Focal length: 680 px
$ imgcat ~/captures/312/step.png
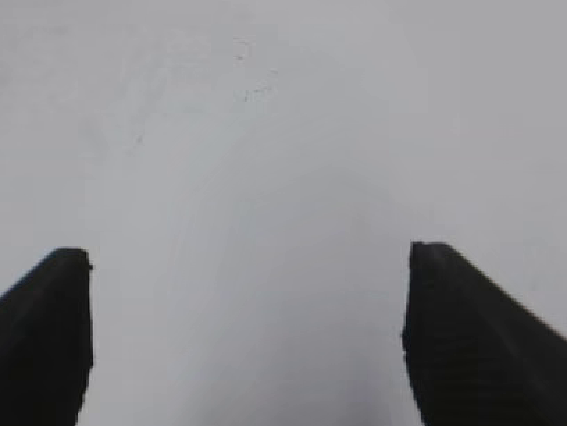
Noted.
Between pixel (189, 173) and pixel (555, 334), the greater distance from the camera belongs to pixel (189, 173).
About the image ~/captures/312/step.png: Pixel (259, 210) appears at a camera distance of 40 cm.
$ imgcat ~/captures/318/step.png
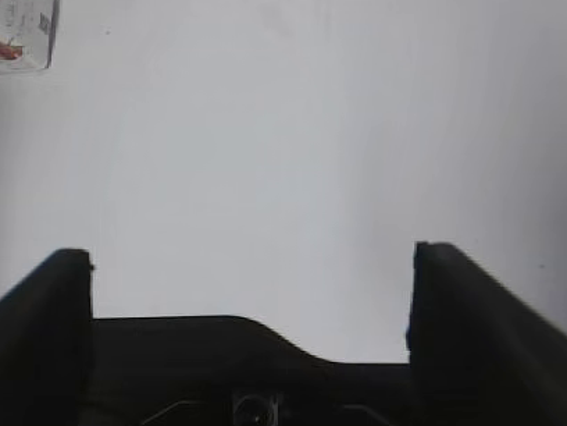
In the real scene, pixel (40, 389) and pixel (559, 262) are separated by 28 cm, point to point.
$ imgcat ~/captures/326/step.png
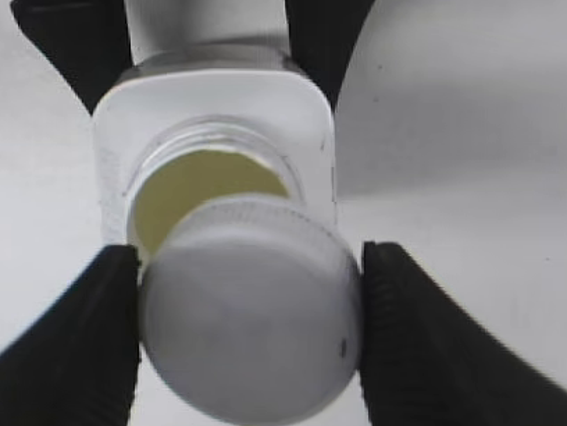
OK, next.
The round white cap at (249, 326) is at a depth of 11 cm.
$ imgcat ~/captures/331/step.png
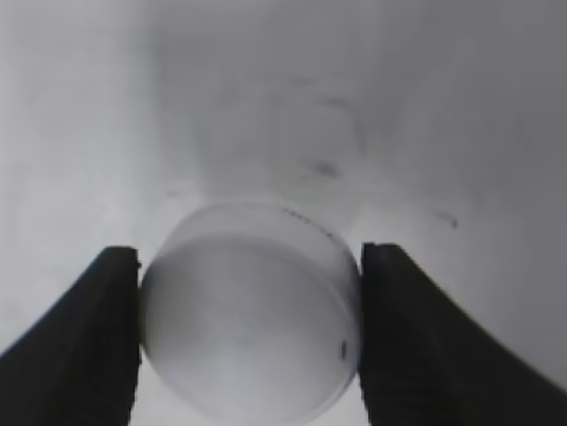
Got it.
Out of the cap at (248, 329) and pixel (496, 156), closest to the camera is the cap at (248, 329).
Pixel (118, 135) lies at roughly 15 cm from the camera.
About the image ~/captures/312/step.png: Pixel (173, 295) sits 36 cm from the camera.
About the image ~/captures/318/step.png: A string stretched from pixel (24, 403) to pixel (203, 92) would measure 31 cm.
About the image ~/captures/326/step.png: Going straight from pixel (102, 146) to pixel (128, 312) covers 6 cm.
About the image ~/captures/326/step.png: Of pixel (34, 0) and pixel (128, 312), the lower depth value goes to pixel (128, 312).
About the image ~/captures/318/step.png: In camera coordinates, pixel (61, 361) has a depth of 11 cm.
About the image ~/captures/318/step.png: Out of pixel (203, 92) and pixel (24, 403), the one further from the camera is pixel (203, 92).
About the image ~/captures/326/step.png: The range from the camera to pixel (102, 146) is 15 cm.
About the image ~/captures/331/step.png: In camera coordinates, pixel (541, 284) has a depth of 15 cm.
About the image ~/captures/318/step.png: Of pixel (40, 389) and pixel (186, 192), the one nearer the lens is pixel (40, 389).
